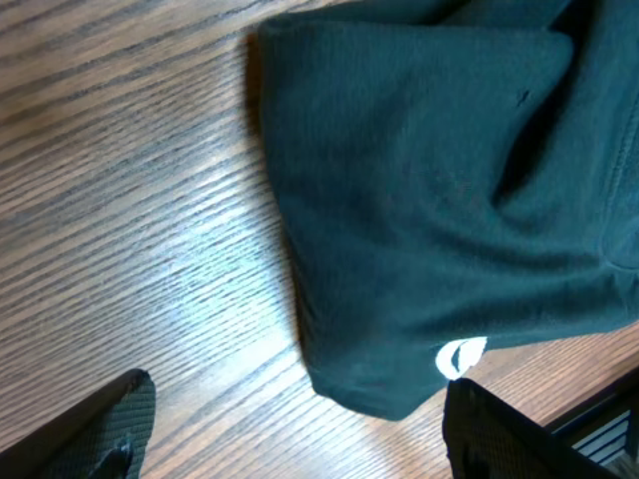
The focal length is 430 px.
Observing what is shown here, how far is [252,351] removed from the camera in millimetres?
182

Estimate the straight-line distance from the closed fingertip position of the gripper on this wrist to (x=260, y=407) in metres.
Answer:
0.115

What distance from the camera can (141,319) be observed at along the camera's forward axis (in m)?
0.155

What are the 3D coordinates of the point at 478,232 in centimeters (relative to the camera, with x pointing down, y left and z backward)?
(-0.3, -5.7, -15.6)

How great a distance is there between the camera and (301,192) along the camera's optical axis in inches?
5.37

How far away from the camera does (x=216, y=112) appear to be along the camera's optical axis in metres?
0.132

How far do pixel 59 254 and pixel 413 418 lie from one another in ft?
0.665

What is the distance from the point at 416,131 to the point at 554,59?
0.054m

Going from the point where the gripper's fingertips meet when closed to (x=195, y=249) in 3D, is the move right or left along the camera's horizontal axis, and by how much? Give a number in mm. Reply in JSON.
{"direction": "left", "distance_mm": 39}

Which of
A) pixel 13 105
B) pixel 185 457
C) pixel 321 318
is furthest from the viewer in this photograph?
pixel 185 457

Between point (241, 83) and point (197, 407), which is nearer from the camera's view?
point (241, 83)

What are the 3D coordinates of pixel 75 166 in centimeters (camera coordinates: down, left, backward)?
(-2.1, 7.2, -12.3)

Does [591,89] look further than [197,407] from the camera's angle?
No

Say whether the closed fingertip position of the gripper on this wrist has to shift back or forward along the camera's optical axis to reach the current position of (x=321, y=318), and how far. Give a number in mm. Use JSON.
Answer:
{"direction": "forward", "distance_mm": 72}

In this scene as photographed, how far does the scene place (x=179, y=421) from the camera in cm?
18.4

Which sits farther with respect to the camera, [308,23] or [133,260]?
[133,260]

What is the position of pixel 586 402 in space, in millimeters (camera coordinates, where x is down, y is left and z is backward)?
(117, -191, -315)

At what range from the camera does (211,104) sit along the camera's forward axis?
13.0 centimetres

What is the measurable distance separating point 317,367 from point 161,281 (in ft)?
0.256

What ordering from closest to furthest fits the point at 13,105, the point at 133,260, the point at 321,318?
the point at 13,105
the point at 133,260
the point at 321,318

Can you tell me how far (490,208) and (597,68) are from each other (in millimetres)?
56

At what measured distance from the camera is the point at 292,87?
0.117m

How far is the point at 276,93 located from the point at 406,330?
10.1cm

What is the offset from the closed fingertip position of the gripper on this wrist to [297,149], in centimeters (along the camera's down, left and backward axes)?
(-6.0, 0.2, -3.2)

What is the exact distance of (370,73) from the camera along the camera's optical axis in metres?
0.120

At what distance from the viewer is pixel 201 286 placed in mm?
158

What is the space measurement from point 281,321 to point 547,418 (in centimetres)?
23.7
